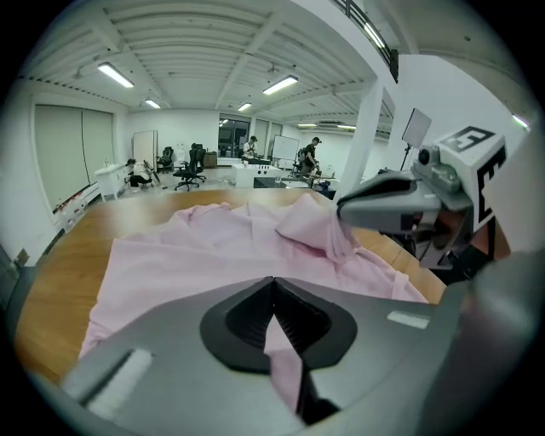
proximity winner the spot at pixel (294, 107) vs the spot at pixel (263, 180): spot at pixel (263, 180)
distance from camera to the spot at pixel (183, 218) (centimeters): 26
distance from camera to the spot at pixel (257, 174) (centimeters): 370
the spot at pixel (217, 218)-to-spot at pixel (353, 163) depth gap (centimeters): 134
estimated 3D distance, the spot at pixel (198, 245) to the spot at pixel (257, 174) (centimeters): 372
the spot at pixel (198, 245) range from camera (centimeters): 22
the spot at pixel (183, 218) distance from the spot at pixel (217, 218) (centimeters): 8
